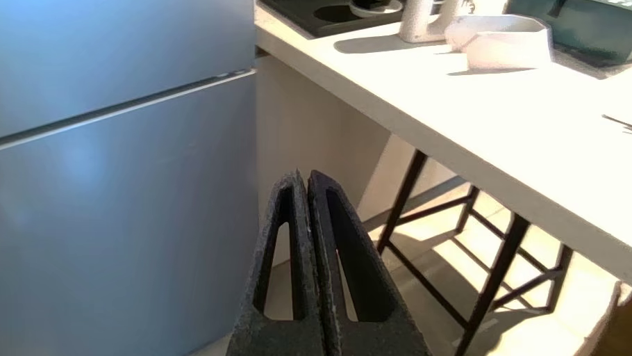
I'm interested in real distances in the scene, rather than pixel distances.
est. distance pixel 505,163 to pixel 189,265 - 738 mm.
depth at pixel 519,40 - 732 mm.
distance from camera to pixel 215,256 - 1075 mm.
